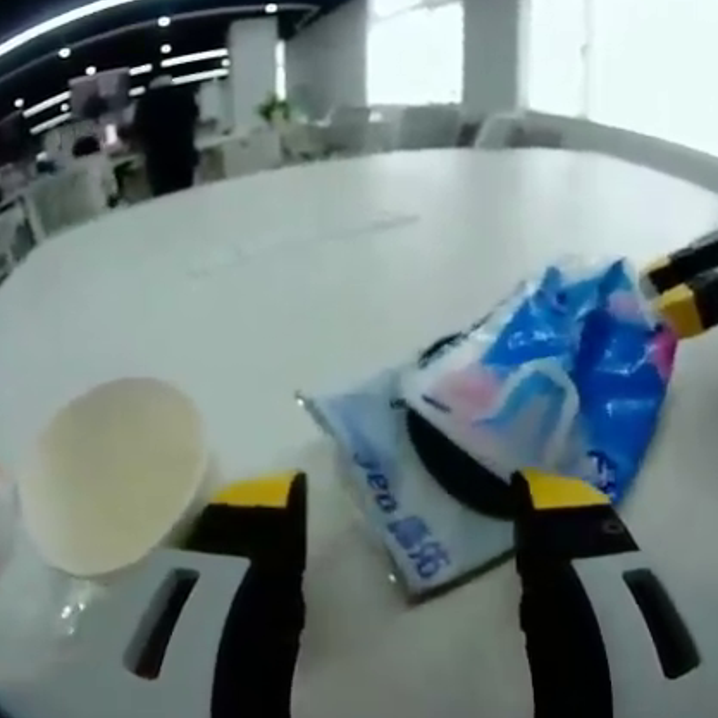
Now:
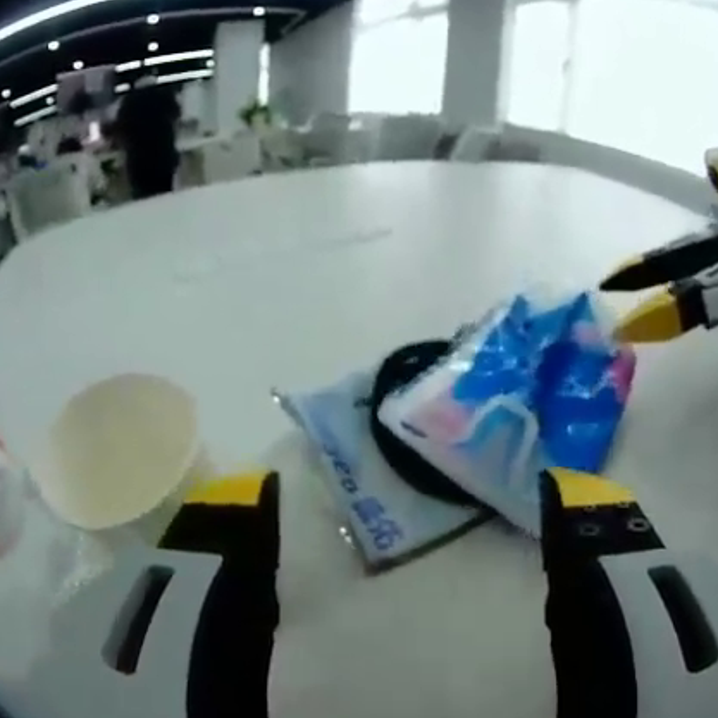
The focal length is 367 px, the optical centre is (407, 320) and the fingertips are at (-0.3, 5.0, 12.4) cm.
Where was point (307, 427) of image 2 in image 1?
[336, 433]
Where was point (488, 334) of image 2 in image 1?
[518, 306]
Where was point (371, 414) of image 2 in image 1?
[408, 416]
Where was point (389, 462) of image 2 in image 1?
[432, 472]
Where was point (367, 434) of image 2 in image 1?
[404, 439]
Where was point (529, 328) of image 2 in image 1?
[563, 299]
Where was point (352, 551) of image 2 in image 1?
[389, 578]
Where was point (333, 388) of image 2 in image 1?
[364, 387]
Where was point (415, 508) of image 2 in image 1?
[462, 527]
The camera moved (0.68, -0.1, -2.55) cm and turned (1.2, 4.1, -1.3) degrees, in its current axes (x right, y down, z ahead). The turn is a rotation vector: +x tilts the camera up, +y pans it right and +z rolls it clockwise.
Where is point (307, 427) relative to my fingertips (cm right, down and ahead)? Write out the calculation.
Same point in image 1: (336, 433)
Lens distortion: too large to triangulate
Estimated depth ~ 17.2 cm
Right of the camera ~ -5.0 cm
Down from the camera ~ 5.3 cm
Offset = (right, down, depth) - fingertips = (-5.0, 5.3, 17.2) - (-0.3, 5.0, 12.4) = (-4.7, 0.3, 4.8) cm
If I closed now, would that point be between the fingertips? no
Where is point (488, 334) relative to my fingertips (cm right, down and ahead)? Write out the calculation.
Same point in image 1: (518, 306)
Lens distortion: too large to triangulate
Estimated depth ~ 19.5 cm
Right of the camera = (x - centre x) * depth / focal length = (488 - 407) * 19.5 / 367 = 4.3 cm
Down from the camera = (y - centre y) * depth / focal length = (334 - 320) * 19.5 / 367 = 0.7 cm
Offset = (right, down, depth) - fingertips = (4.3, 0.7, 19.5) - (-0.3, 5.0, 12.4) = (4.6, -4.3, 7.1) cm
If I closed now, would that point be between the fingertips? no
